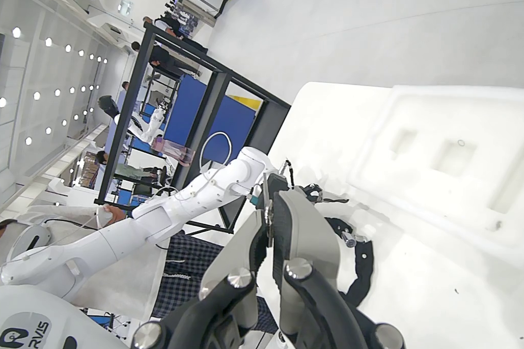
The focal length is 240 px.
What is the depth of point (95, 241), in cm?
57.3
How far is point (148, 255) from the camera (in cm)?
91.5
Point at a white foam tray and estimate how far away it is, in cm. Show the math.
Pixel: (495, 166)
Endpoints: (442, 228), (512, 88)
Apparent span = sqrt((512 - 442)^2 + (228 - 88)^2) = 157 px
Actual span: about 20.4 cm
Depth = focal length * actual span / apparent span = 240 * 20.4 / 157 = 31.2 cm
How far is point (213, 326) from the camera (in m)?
0.072
